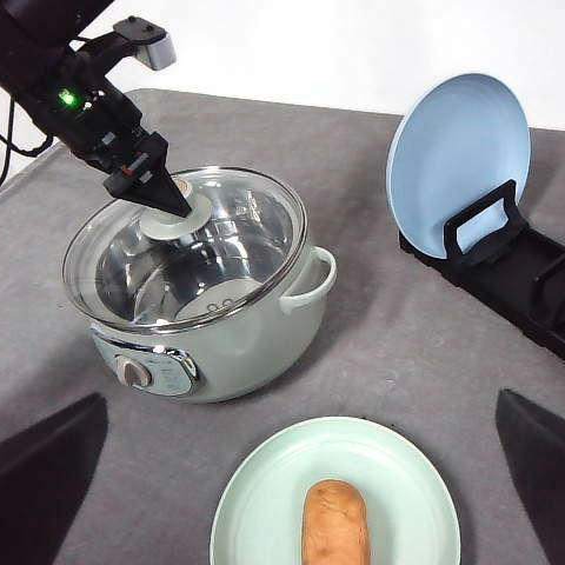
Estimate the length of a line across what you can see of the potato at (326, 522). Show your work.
Real size ≈ 4.9 cm
Endpoints: (303, 522), (366, 522)
Apparent size = 366 - 303 = 63 px
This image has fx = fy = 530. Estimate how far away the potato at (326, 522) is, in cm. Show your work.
Distance = focal length * real size / apparent size = 530 * 4.9 / 63 = 41.2 cm
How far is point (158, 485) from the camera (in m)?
0.509
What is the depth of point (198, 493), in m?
0.496
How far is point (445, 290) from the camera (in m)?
0.611
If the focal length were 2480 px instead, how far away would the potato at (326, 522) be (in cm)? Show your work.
Distance = focal length * real size / apparent size = 2480 * 4.9 / 63 = 192.9 cm
